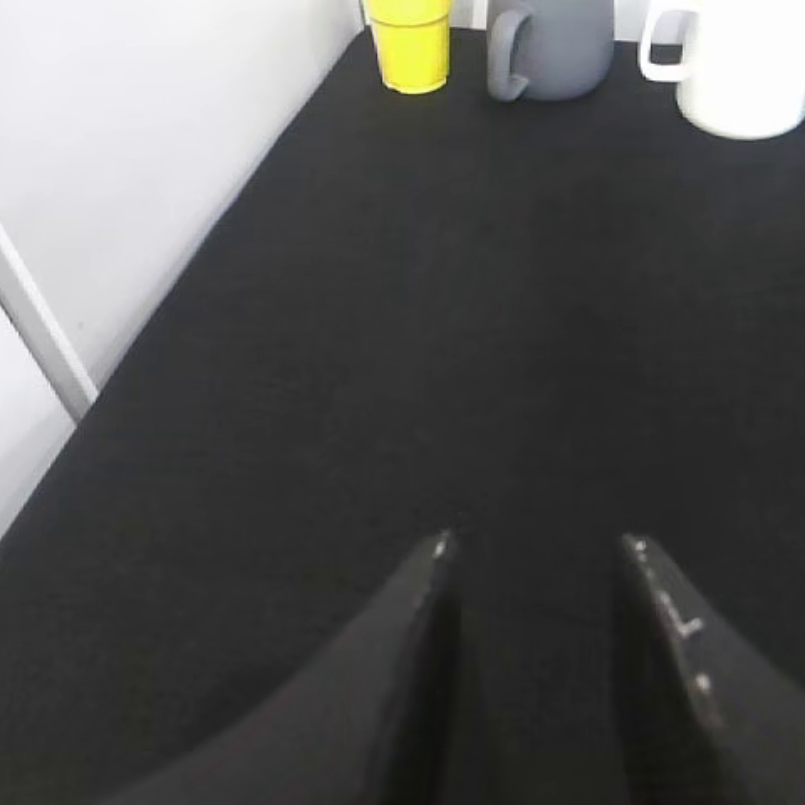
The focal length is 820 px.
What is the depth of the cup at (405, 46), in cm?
55.8
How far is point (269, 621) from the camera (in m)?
0.30
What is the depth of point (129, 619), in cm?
30.5
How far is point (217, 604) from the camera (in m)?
0.31
